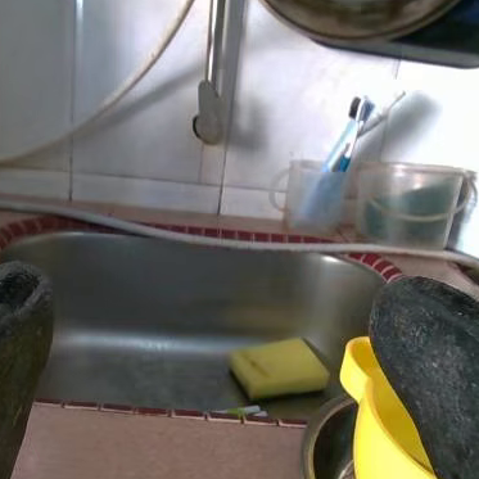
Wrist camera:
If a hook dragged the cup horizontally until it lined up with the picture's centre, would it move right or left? left
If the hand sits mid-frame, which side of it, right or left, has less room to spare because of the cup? right
